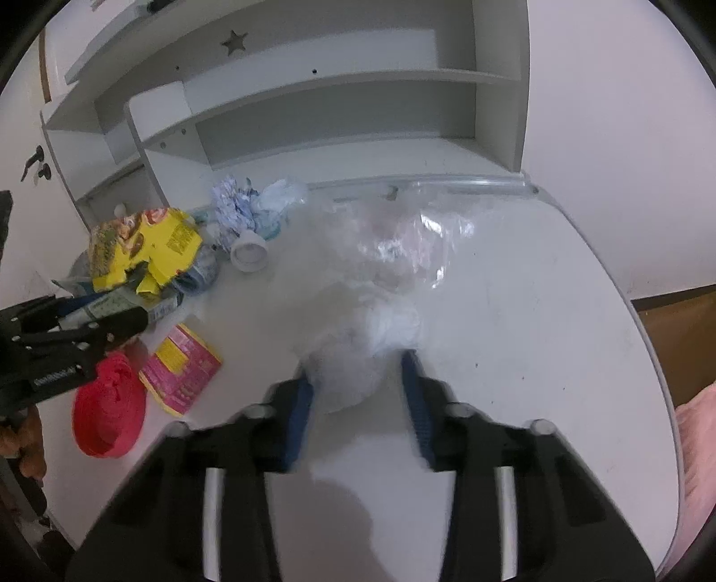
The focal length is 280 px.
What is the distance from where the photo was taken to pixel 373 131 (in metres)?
0.38

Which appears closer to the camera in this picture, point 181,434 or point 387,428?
point 181,434

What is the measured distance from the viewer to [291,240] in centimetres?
22.3

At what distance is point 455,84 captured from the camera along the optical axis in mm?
306

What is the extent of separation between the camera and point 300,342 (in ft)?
0.53

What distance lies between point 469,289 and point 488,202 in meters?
0.12

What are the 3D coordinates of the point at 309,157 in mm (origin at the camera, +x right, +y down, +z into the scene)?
(-71, -205, 367)

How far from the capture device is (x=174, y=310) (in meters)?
0.19

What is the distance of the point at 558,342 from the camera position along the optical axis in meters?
0.13

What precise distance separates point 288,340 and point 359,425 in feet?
0.22

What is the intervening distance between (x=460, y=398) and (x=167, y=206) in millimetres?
436

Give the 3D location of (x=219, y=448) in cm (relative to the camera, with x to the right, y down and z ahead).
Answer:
(-4.0, 4.4, 6.4)

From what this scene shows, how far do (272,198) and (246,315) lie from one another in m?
0.11

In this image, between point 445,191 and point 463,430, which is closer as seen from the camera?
point 463,430

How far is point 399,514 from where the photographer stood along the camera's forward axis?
0.303 ft

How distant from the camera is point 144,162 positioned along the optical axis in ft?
0.88

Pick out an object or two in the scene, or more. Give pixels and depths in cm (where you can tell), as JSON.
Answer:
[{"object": "clear plastic bag", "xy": [393, 250]}, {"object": "red bowl", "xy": [109, 412]}, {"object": "white roll", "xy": [249, 253], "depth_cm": 20.0}]
